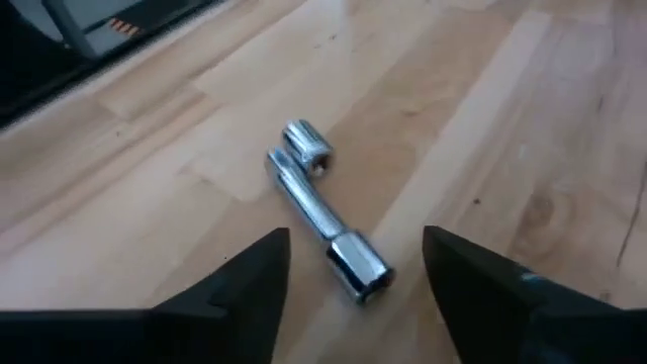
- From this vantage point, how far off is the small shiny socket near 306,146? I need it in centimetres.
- around 12.8cm
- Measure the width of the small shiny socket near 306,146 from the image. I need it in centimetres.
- around 1.5cm
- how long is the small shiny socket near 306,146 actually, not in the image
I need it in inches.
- around 1.0in
